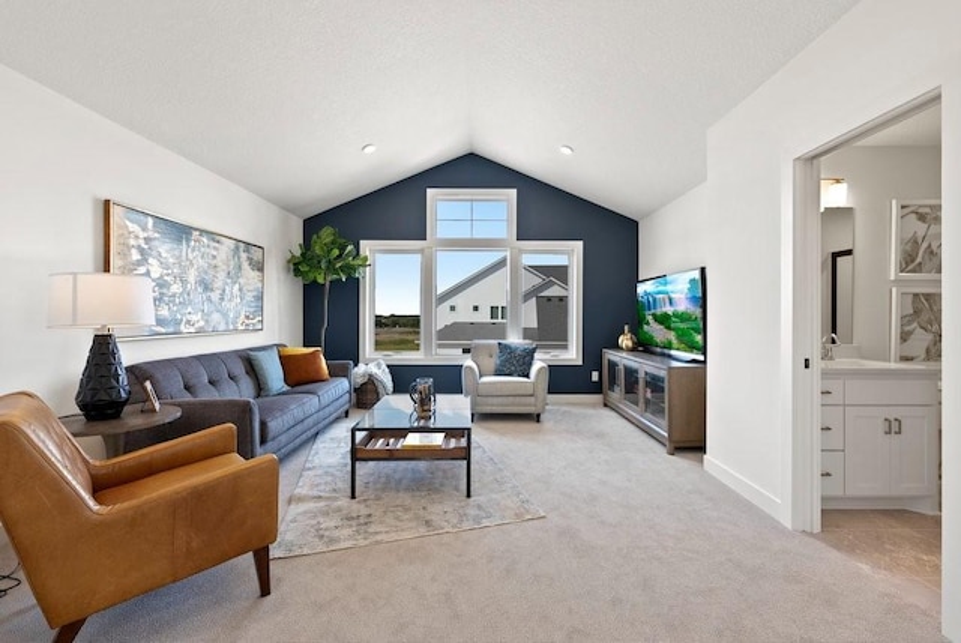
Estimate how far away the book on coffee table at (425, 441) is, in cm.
300.6
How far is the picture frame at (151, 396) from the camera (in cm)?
256.6
